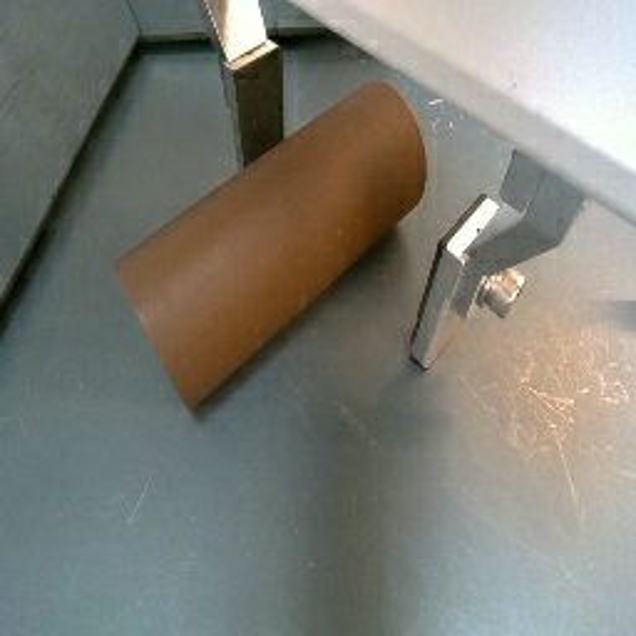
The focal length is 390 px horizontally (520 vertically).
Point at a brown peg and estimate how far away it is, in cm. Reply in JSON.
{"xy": [279, 242], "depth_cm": 11.3}
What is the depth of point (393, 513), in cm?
11.0
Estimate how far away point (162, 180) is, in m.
0.183
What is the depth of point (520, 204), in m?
0.093
